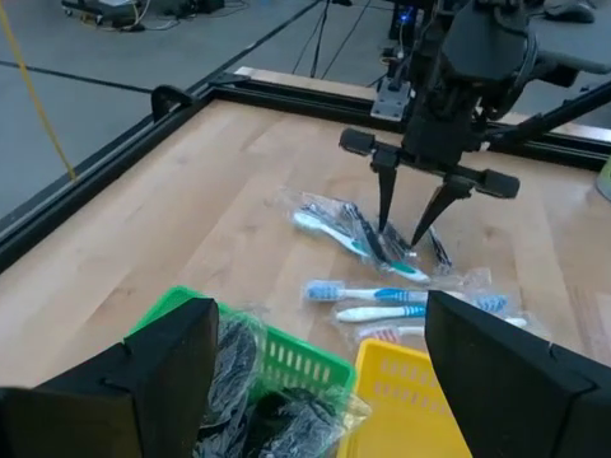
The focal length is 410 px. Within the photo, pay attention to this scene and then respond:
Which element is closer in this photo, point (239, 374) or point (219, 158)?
point (239, 374)

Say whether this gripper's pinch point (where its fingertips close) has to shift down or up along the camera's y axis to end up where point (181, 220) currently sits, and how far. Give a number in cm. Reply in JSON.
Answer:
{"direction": "up", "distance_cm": 3.0}

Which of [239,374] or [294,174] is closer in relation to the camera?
[239,374]

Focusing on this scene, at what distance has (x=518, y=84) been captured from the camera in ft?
1.099

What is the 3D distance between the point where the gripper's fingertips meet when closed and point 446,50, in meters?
0.297

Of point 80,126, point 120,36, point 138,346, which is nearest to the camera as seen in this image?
point 138,346

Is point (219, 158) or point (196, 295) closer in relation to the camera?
point (196, 295)

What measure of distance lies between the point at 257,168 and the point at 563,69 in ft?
2.334

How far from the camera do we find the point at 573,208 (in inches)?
21.65

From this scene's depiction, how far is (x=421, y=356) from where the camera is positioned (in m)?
0.286

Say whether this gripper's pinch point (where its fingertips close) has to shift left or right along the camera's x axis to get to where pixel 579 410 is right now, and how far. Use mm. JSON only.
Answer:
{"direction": "right", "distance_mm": 35}

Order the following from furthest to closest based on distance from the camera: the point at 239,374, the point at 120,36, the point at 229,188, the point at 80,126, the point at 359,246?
the point at 120,36 > the point at 80,126 > the point at 229,188 > the point at 359,246 > the point at 239,374

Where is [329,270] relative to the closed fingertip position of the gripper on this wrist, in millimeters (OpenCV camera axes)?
(19, 22, 312)

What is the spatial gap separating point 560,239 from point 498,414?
1.616 ft

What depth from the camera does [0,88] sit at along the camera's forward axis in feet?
8.817

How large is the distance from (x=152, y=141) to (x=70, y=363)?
35.4cm

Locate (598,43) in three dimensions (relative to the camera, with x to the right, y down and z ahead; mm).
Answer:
(639, -405, 935)

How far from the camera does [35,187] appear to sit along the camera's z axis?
6.144 ft

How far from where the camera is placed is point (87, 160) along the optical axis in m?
2.090

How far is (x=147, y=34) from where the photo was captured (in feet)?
12.358

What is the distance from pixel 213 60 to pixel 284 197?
128.04 inches

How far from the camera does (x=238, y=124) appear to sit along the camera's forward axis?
0.659 metres

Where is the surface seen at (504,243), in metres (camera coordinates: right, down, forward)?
(0.225, 0.017, 0.479)

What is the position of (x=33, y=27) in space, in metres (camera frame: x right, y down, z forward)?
(-2.585, -1.920, 3.751)

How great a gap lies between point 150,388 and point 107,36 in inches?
174.75

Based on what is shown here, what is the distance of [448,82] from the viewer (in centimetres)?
35.0

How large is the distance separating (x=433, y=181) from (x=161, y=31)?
13.497ft
